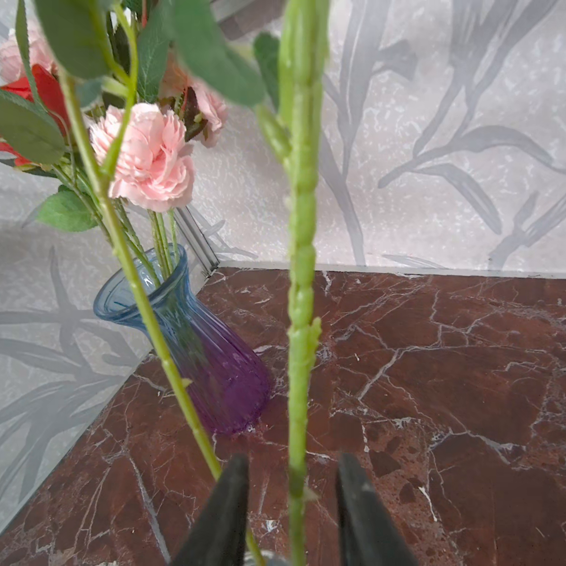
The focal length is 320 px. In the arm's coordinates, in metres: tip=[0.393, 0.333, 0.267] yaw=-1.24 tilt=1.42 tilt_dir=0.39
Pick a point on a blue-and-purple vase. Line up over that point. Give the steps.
Blue-and-purple vase: pixel (209, 373)
Spot straight below the gripper: below the image
Error right in the image ≈ -0.149 m
Error up in the image ≈ 0.185 m
Image right, in the arm's axes = (cos(yaw), sin(yaw)) = (cos(-1.24), sin(-1.24)) = (0.325, -0.946)
Image up, in the arm's axes = (-sin(yaw), cos(yaw)) = (0.946, 0.325)
Move = error right * image right + error up * image up = -0.149 * (0.325, -0.946) + 0.185 * (0.946, 0.325) = (0.127, 0.201) m
Target = tip + move = (0.393, 0.333) + (0.127, 0.201) = (0.520, 0.534) m
Distance to move = sqrt(0.127^2 + 0.201^2) = 0.238 m
Lined up already (within 0.02 m)? 0.238 >= 0.02, so no
